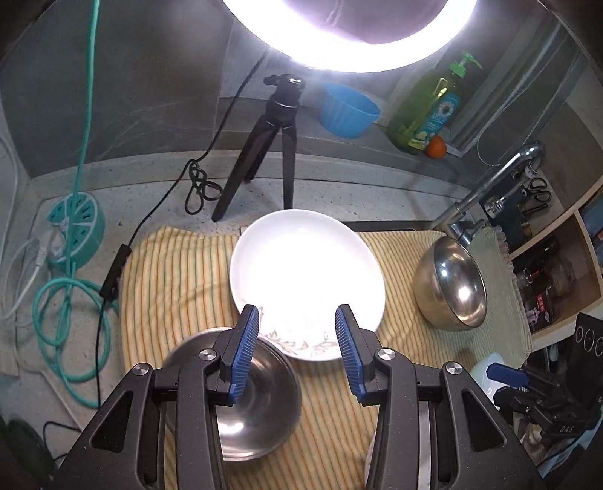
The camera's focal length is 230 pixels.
(1) Which is more close to camera, the spot at (219, 195) or the white plate?
Solution: white plate
(2) Tell me how far it is between the spot at (297, 321) and the black tripod at (271, 135). Measure in mm.
Solution: 203
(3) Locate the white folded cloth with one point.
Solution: can't see any white folded cloth
